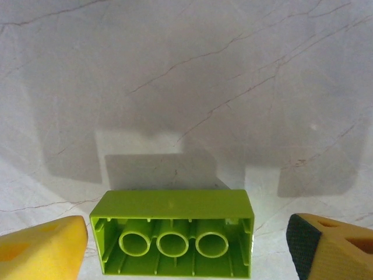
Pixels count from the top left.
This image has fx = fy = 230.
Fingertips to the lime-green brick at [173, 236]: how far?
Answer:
Approximately 1 cm
